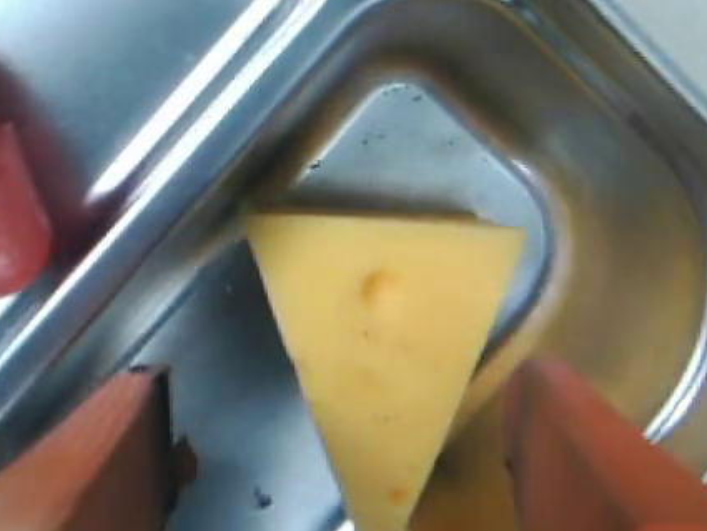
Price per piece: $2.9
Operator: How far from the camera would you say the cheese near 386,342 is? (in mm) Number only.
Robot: 154
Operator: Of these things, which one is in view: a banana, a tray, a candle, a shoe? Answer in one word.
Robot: Tray
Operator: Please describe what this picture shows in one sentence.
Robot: A yellow wedge that looks like cheese sits in a shiny metal tray, with two blurry reddish gripper fingers in front and part of a red object at the left.
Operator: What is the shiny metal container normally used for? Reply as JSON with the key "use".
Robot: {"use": "holding food"}
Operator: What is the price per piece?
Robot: The price per piece is $2.9.
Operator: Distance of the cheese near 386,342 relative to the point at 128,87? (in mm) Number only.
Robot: 77
